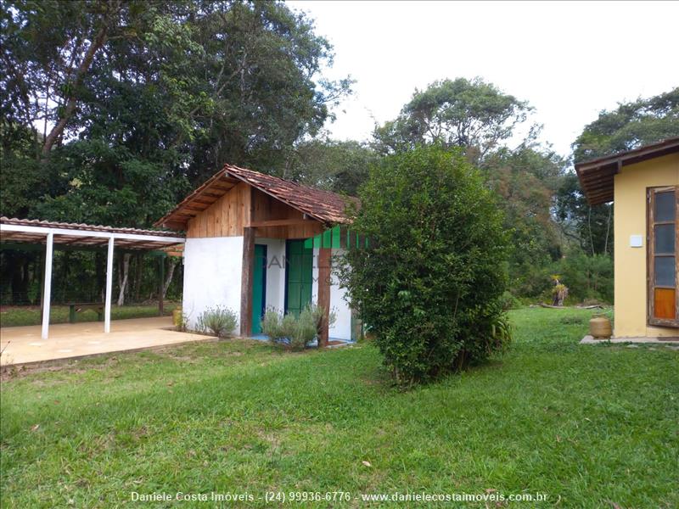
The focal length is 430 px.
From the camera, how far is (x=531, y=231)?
20.2m

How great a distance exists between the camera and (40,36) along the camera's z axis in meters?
3.08

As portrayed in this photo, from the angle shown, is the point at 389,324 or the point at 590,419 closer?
the point at 590,419

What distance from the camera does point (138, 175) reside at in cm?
1235

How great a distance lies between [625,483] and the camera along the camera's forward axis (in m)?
2.60

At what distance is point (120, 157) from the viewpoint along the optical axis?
11734 mm

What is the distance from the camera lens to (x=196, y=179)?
16141 millimetres

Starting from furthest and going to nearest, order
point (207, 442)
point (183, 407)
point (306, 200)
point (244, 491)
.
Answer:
1. point (306, 200)
2. point (183, 407)
3. point (207, 442)
4. point (244, 491)

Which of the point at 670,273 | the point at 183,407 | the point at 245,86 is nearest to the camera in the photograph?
the point at 183,407

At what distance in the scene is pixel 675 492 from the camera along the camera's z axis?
2.46 m

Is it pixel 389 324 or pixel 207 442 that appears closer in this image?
pixel 207 442

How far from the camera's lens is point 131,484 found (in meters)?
2.83

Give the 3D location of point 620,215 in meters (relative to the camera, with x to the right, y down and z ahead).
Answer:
(4.59, -0.65, 6.95)

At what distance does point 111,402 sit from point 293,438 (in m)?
2.07

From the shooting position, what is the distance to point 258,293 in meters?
10.2

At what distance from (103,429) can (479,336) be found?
166 inches

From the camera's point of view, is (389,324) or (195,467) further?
(389,324)

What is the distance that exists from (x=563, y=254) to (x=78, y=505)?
22442 millimetres

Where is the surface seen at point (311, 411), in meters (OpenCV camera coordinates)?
(-0.27, 1.52, 4.14)

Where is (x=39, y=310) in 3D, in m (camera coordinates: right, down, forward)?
(-3.05, 0.57, 4.32)

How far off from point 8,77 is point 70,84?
261 cm

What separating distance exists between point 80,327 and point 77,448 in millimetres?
7648

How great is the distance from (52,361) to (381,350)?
16.5 ft
